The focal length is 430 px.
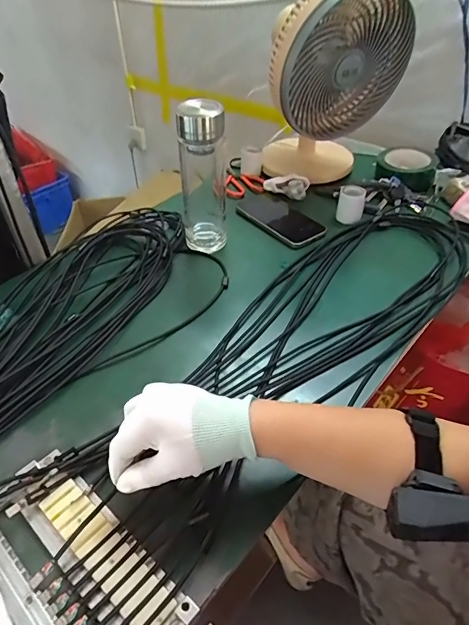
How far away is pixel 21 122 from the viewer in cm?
217.0

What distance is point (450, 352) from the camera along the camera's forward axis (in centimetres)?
81.9

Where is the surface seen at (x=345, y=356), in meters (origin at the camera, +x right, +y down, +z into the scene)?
(0.131, 0.052, 0.511)

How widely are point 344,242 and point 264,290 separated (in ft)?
0.55

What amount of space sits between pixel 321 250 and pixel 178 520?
0.44 metres

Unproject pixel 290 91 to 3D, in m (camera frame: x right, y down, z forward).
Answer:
(0.086, -0.340, 0.672)

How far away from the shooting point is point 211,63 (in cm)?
139.7

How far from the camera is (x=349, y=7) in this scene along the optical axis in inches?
26.08

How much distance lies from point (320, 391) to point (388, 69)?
0.60 m

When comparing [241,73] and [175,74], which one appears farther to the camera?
[175,74]

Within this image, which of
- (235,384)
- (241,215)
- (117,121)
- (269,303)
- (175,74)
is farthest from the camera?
(117,121)

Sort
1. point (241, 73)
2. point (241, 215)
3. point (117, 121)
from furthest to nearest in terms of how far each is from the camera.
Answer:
point (117, 121), point (241, 73), point (241, 215)

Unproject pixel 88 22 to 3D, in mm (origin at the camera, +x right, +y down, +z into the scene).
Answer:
(-539, -1064, 1585)

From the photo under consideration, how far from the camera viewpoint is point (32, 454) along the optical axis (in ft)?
1.37

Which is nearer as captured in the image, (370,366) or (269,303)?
(370,366)

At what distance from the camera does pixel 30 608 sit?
31.0 centimetres

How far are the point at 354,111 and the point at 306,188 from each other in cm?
15.7

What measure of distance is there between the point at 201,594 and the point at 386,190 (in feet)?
2.27

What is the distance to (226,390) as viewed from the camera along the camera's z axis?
47.8 cm

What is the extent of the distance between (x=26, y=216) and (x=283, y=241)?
0.39m

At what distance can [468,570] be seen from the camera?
0.36 m

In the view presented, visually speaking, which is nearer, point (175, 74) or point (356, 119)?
point (356, 119)

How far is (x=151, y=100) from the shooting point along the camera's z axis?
5.173 feet
